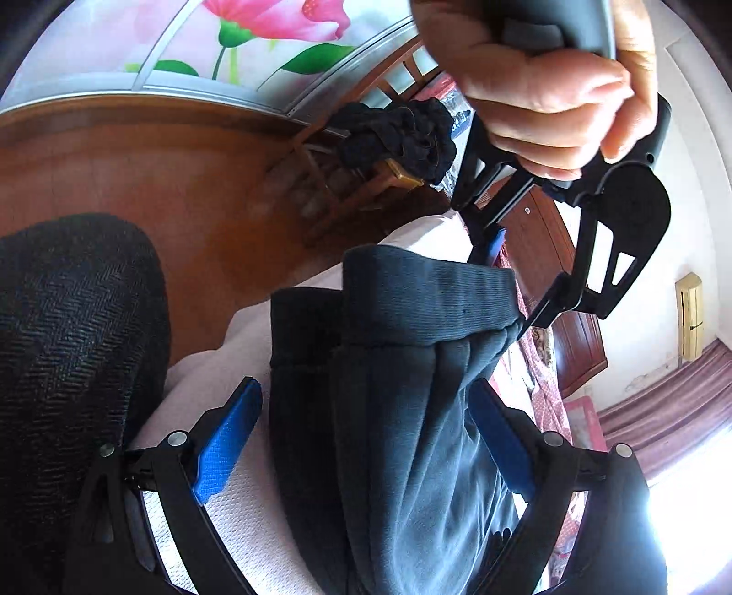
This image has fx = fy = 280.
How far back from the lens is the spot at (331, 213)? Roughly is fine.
Approximately 39 inches
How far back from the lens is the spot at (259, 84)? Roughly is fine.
Approximately 32 inches
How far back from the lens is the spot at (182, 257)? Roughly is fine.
Approximately 25 inches
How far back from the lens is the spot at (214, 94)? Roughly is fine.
Approximately 28 inches
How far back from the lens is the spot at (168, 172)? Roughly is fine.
Approximately 26 inches
